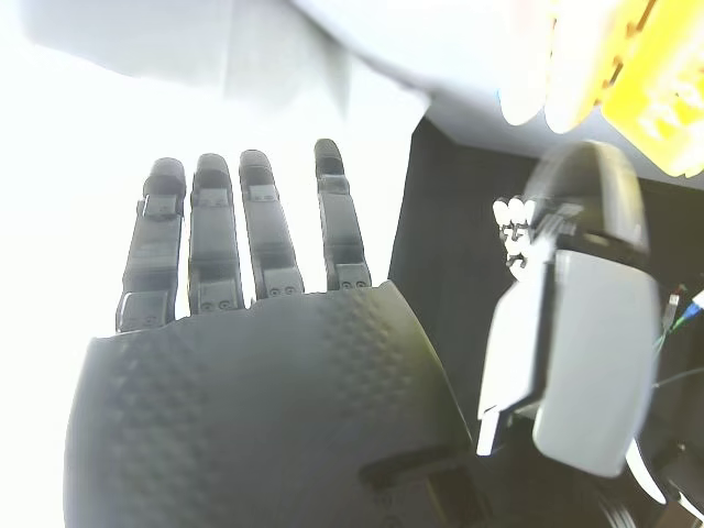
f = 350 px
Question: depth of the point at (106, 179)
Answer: approx. 31.8 centimeters

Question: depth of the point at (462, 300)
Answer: approx. 86.4 centimeters

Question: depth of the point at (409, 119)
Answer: approx. 50.5 centimeters

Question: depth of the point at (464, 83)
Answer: approx. 44.8 centimeters

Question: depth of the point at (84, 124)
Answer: approx. 28.7 centimeters

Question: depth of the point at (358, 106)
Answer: approx. 47.3 centimeters

